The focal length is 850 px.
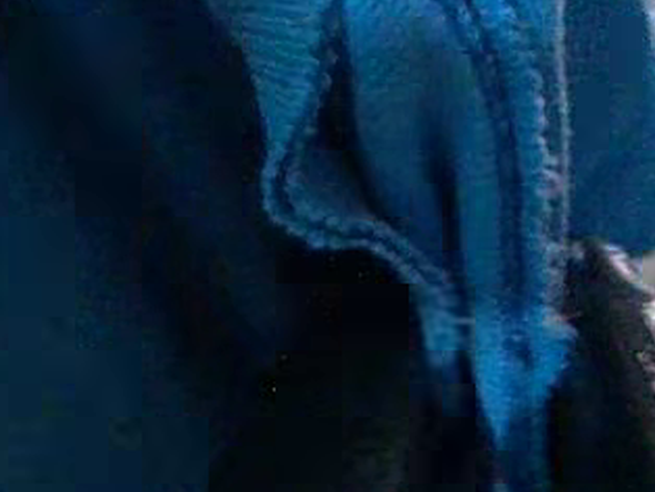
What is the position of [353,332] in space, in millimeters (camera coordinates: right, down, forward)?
(2, 7, 72)

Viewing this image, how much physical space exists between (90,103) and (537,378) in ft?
0.151

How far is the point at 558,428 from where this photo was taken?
71mm

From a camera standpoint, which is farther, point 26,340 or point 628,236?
point 628,236

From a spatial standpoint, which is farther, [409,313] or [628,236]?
[628,236]

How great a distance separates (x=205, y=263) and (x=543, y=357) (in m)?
0.032

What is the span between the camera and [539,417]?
0.072 metres

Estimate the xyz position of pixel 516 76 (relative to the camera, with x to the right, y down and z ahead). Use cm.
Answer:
(1.5, -1.3, 6.4)

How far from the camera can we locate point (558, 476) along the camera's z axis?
0.072m

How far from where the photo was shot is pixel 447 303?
0.232 ft

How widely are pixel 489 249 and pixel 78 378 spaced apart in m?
0.039

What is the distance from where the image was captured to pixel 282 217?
0.234 ft

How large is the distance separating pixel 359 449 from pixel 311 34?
31 mm

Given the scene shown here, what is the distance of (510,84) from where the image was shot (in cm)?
6.4

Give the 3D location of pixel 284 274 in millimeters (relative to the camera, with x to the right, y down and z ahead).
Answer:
(-4, 3, 79)

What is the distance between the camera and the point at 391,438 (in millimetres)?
62

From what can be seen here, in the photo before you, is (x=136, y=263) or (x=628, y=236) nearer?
(x=136, y=263)

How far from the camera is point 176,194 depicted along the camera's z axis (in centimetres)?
8.0

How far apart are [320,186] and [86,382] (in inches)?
1.11

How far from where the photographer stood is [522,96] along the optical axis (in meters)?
0.064

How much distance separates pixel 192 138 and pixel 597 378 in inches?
1.63
